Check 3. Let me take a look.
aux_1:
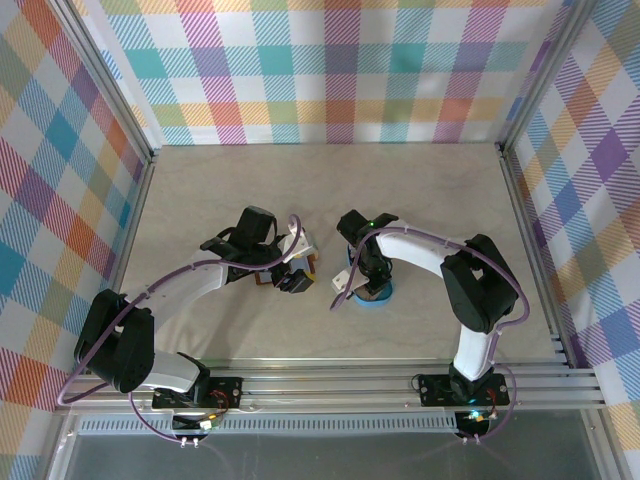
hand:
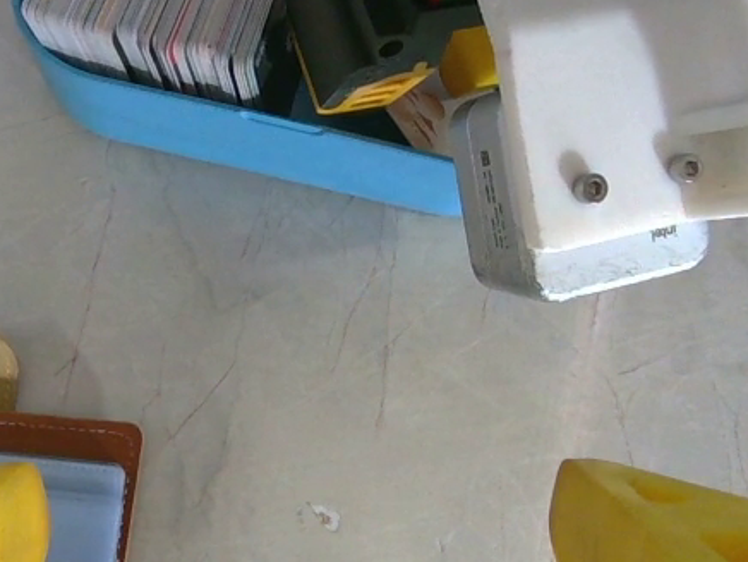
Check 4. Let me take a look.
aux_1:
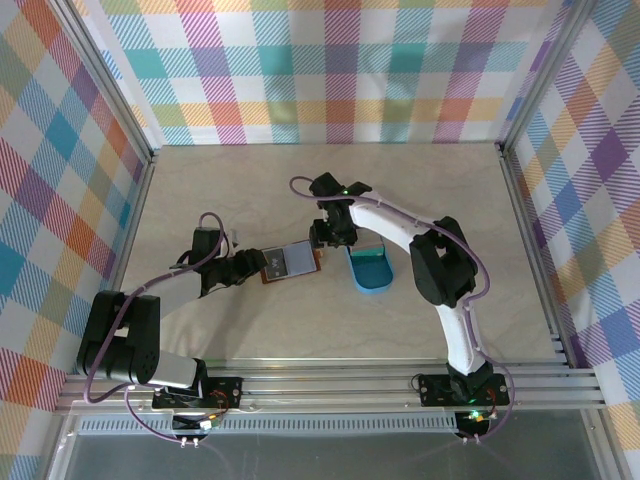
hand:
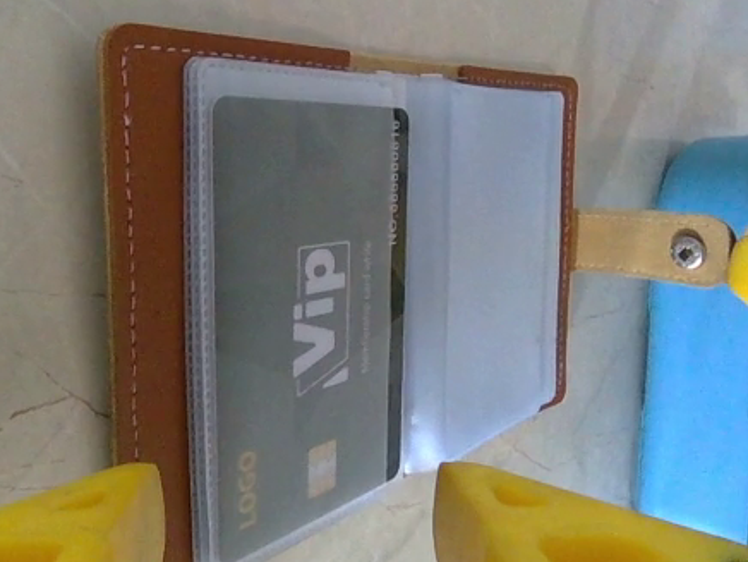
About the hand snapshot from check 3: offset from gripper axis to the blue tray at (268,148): 8 mm to the left; 6 mm up
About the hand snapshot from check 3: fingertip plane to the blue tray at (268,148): 136 mm
